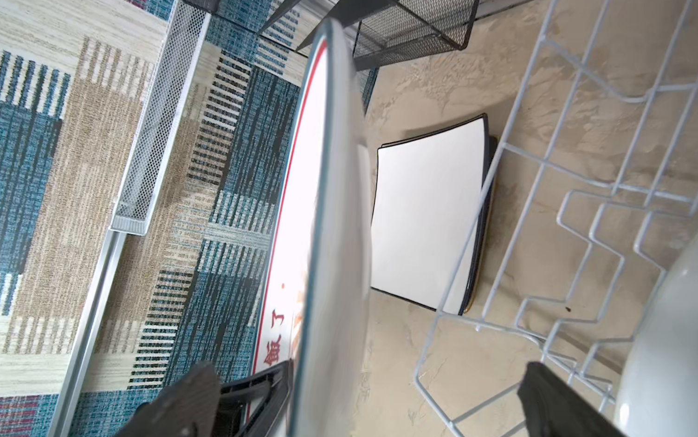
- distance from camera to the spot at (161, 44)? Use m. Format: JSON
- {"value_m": 0.579}
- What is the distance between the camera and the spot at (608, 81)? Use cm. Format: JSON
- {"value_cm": 28.2}
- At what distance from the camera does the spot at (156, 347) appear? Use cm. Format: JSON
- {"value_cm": 69.7}
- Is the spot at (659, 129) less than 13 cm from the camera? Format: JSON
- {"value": false}
